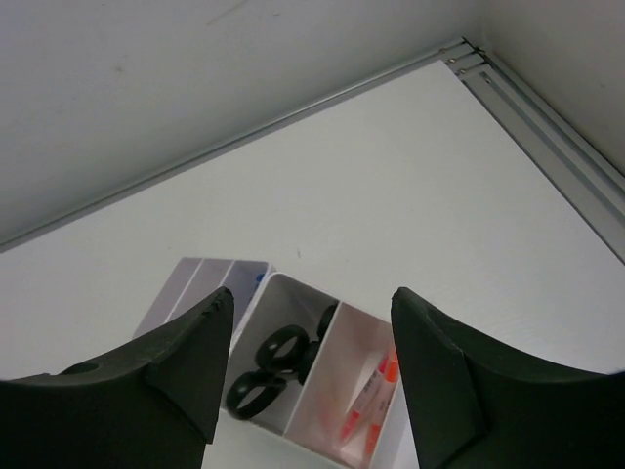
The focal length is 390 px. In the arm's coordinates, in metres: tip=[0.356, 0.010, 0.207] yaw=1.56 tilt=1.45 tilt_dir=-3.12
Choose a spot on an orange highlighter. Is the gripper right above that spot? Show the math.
Orange highlighter: at (392, 373)
Spot straight below the gripper: (376, 381)
Offset right in the picture ≈ 0.012 m
Offset up in the picture ≈ 0.001 m
Picture right, in the arm's axes = (cos(yaw), sin(yaw)) = (cos(1.56), sin(1.56)) = (0.011, 1.000)
Picture up, in the arm's axes = (-sin(yaw), cos(yaw)) = (-1.000, 0.011)
Move = offset right × picture right + offset up × picture up = 0.012 × (0.011, 1.000) + 0.001 × (-1.000, 0.011) = (-0.001, 0.012) m
Target = tip + move = (0.356, 0.010) + (-0.001, 0.012) = (0.355, 0.022) m
Length of the move = √((-0.001)² + 0.012²) = 0.012 m
Lined up (within 0.02 m)? 0.012 < 0.02, so yes
